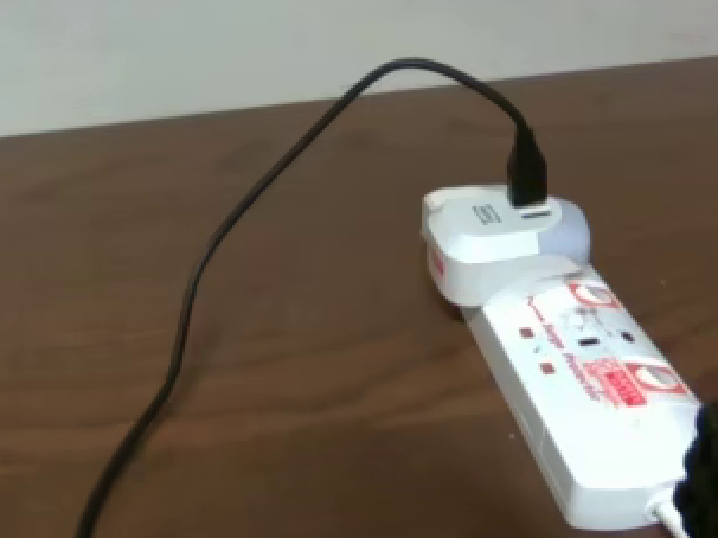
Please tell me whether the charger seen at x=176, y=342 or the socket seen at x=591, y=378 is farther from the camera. The charger.
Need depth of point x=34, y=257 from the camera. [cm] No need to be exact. 44 cm.
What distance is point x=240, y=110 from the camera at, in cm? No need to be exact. 60 cm.
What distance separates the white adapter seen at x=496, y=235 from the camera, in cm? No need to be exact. 34 cm.
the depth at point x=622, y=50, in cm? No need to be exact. 64 cm.
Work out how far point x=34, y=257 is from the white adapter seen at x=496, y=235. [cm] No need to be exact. 27 cm.
